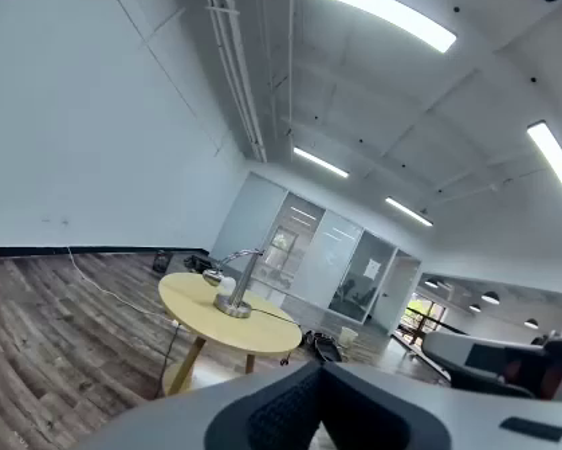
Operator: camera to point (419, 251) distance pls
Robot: ~4.77 m
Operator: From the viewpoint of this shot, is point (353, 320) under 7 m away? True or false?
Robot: True
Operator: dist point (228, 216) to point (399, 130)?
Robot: ~4.24 m
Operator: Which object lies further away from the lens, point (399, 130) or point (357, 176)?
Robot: Point (357, 176)
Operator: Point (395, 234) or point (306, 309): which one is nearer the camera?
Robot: Point (306, 309)
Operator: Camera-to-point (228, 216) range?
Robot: ~5.21 m
